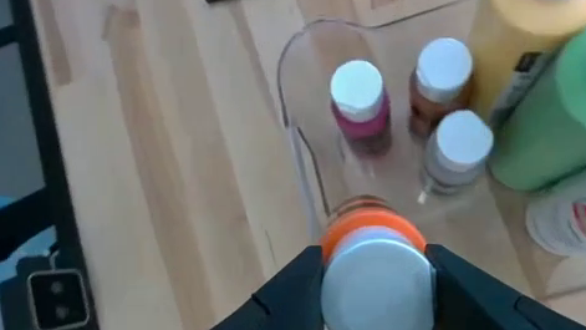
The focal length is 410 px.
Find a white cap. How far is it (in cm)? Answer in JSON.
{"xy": [355, 84], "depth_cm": 20.5}
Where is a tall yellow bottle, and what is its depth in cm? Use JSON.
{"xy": [538, 9], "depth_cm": 15.7}
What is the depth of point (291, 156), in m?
0.313
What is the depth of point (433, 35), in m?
0.310
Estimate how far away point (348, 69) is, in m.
0.207
